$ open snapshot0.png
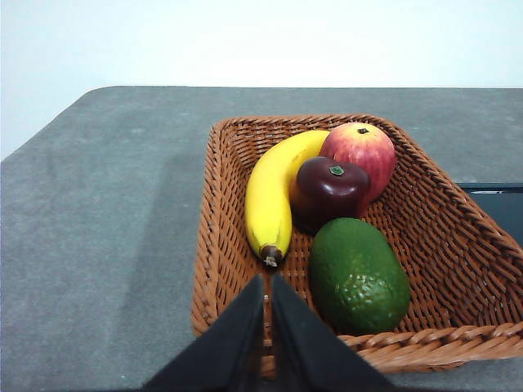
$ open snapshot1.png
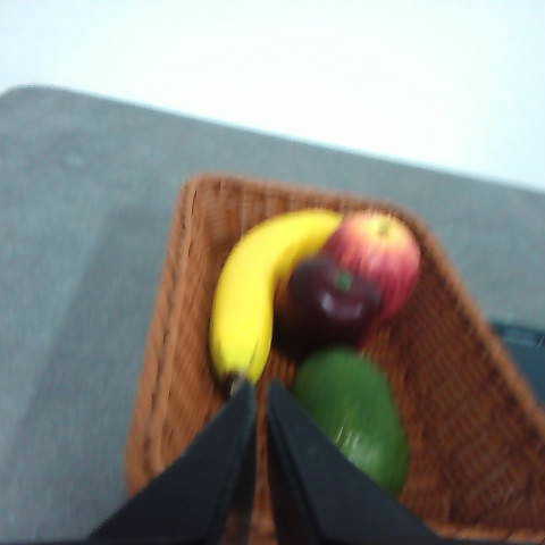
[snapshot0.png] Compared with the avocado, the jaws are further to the left in the image.
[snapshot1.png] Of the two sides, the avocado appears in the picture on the right.
